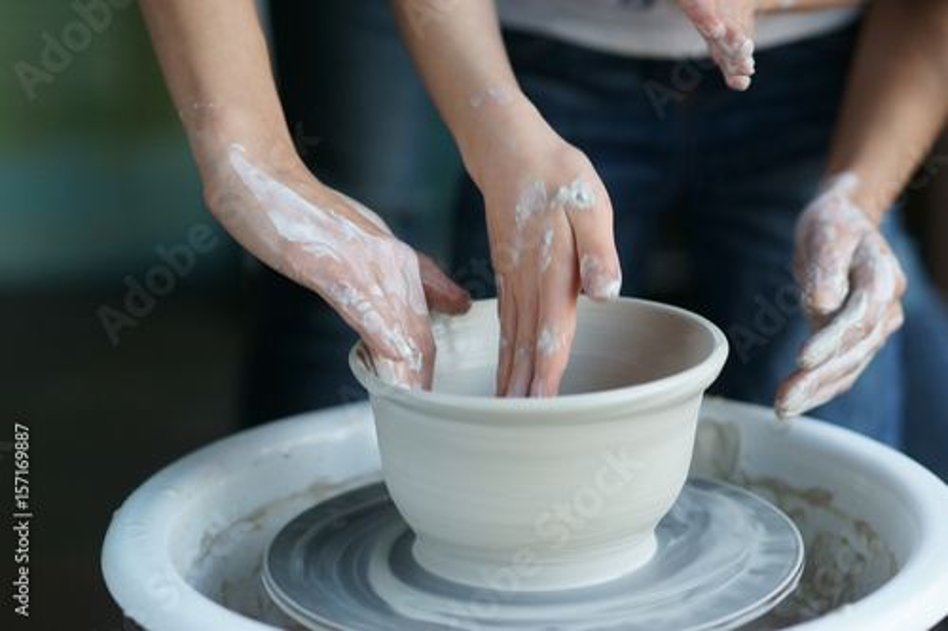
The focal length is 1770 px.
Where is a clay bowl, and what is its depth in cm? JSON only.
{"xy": [545, 450], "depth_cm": 86.3}
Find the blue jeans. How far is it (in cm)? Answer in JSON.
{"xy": [710, 192], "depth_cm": 126.7}
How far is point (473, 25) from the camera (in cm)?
101.6
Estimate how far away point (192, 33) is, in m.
0.98
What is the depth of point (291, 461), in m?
1.05
